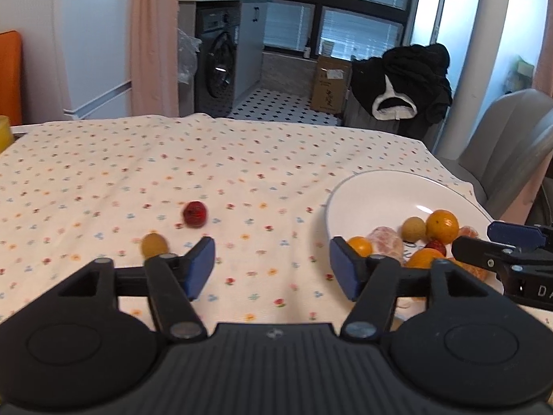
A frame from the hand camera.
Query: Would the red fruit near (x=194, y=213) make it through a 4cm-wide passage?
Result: Yes
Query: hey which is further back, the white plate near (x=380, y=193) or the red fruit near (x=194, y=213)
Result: The white plate
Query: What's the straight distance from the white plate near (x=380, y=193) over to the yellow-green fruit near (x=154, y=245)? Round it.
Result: About 24cm
